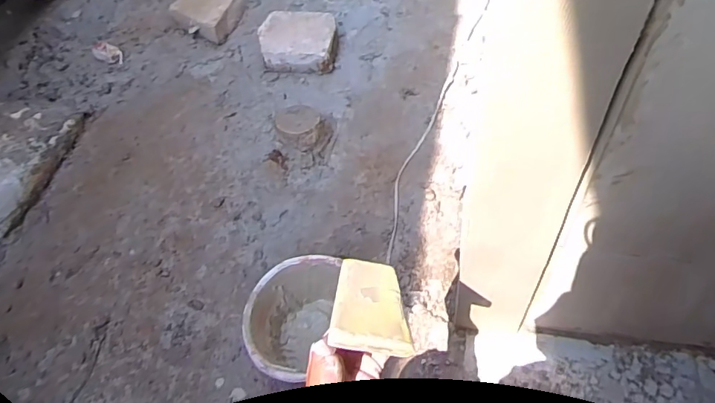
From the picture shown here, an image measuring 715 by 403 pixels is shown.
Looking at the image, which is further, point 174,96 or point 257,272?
point 174,96

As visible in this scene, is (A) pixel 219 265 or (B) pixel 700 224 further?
(A) pixel 219 265

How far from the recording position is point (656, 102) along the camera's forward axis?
18.51 inches

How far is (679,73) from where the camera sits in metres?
0.440

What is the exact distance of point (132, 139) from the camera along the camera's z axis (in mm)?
1443

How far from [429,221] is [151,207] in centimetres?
71.9

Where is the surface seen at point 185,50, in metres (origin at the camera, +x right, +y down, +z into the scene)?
(-0.543, -0.475, 1.600)

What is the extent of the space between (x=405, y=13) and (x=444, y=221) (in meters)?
0.807

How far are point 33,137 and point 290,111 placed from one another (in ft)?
2.240

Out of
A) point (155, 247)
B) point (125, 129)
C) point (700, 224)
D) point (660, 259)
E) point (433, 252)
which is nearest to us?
point (700, 224)

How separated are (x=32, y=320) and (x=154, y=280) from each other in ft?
1.007

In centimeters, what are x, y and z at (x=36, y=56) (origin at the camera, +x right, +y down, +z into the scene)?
(-102.2, -46.0, 161.2)

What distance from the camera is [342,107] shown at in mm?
1409

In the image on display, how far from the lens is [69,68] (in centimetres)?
160.2

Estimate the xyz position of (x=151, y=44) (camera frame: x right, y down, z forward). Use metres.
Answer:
(-0.665, -0.509, 1.641)

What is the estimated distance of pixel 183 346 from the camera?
3.525 ft

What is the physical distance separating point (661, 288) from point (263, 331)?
0.668 meters

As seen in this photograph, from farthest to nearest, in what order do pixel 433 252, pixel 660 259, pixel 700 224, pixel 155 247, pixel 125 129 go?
pixel 125 129 > pixel 155 247 > pixel 433 252 > pixel 660 259 > pixel 700 224

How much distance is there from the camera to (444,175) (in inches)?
46.64

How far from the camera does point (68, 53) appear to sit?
168.2cm

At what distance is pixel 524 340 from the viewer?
915mm

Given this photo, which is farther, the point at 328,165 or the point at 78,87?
the point at 78,87

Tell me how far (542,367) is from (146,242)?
92.2 centimetres
